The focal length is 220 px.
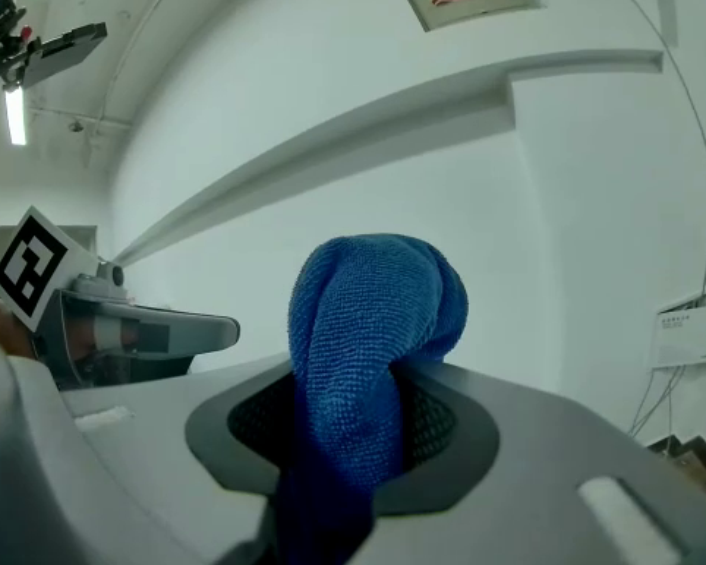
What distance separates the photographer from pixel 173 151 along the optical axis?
3.413 feet

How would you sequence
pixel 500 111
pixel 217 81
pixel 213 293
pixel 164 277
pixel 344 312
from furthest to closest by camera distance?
pixel 164 277
pixel 213 293
pixel 217 81
pixel 500 111
pixel 344 312

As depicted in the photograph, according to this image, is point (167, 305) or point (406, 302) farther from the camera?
point (167, 305)

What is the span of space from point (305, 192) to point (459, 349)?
88.5 centimetres

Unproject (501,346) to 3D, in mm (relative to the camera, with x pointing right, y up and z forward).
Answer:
(523, -240, 702)

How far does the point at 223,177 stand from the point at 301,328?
3.674 ft

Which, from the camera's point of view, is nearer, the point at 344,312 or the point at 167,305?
the point at 344,312

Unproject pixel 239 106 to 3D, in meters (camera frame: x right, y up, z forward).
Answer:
(-0.534, 0.795, 0.755)

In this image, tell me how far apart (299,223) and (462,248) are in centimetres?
67.2

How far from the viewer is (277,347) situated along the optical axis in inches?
46.00

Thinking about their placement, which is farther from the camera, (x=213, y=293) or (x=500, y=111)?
(x=213, y=293)

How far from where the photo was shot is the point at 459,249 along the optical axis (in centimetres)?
69.8

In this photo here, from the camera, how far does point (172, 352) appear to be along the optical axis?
0.425 ft

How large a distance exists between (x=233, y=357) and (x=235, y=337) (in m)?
1.48

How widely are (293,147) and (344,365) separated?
913 mm

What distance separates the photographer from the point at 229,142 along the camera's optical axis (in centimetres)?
81.7

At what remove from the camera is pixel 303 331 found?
84mm

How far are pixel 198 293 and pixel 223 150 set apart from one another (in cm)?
104.3

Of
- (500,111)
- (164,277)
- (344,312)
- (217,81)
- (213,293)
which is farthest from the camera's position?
(164,277)

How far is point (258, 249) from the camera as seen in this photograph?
107.4 centimetres

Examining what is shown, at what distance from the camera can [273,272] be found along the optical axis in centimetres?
106.3

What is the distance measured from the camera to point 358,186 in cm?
79.5

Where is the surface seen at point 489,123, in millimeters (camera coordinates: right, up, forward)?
(469, 519, 555)
